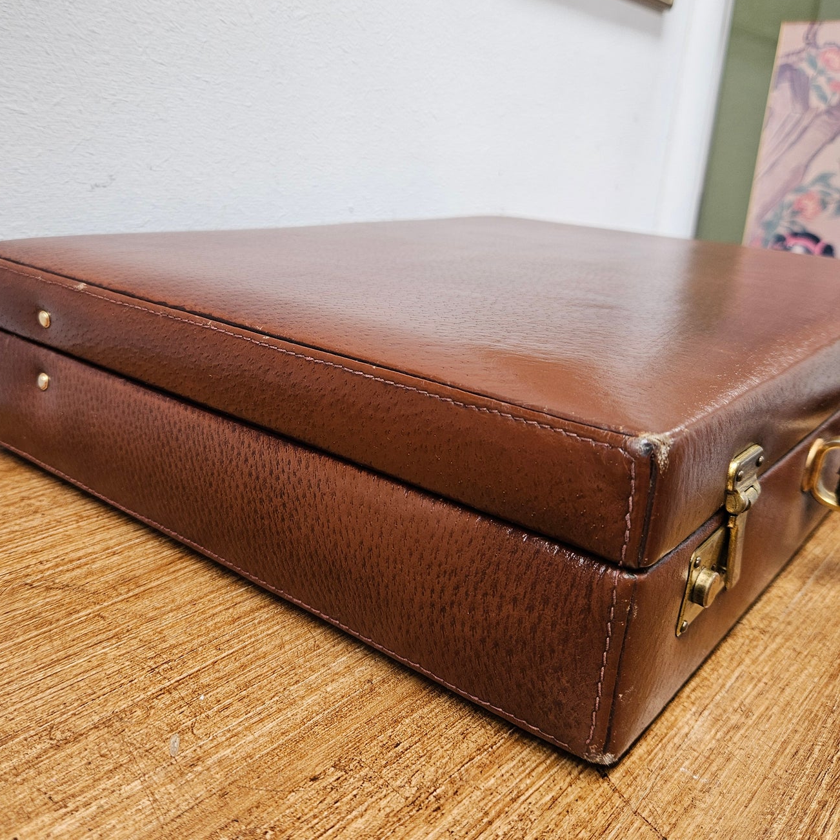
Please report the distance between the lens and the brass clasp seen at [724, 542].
Somewhere near 0.351 m.
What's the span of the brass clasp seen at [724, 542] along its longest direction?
Roughly 0.058 m.
